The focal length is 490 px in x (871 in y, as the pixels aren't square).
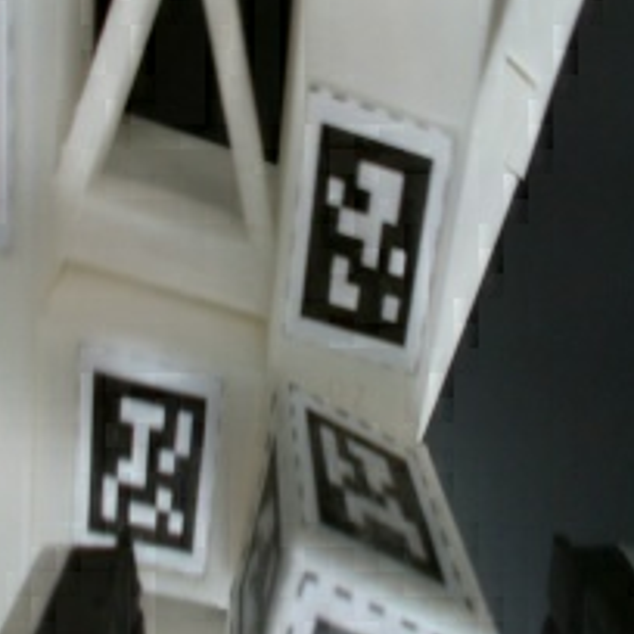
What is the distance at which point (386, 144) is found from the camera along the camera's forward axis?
3.32 inches

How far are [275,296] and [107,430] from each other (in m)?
0.035

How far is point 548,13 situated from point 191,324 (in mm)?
122

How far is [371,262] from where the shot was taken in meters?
0.088

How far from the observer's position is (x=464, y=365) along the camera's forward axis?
0.625 ft

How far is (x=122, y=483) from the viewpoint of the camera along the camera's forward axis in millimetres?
95

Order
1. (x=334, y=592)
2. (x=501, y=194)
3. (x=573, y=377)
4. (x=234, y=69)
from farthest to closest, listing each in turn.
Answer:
(x=573, y=377) > (x=501, y=194) > (x=234, y=69) > (x=334, y=592)

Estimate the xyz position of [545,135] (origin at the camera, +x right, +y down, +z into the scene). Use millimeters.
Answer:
(81, -36, 175)

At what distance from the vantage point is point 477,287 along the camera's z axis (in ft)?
0.552

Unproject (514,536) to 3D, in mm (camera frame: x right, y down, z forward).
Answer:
(83, 52, 208)

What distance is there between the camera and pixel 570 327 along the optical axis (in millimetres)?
191

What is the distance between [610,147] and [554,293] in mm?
34

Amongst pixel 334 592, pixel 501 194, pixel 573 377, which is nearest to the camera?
pixel 334 592

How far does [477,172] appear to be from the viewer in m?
0.157

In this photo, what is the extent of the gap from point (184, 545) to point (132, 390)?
21 millimetres

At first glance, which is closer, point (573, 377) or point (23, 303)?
point (23, 303)

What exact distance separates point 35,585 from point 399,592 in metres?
0.051

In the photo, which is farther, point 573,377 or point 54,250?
point 573,377

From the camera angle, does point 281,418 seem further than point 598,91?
No

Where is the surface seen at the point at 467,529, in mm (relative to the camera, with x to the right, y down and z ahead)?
(63, 50, 205)

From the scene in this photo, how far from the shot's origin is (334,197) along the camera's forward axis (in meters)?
0.085

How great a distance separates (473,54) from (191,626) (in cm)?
8.3

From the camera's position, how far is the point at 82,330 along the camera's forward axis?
89mm
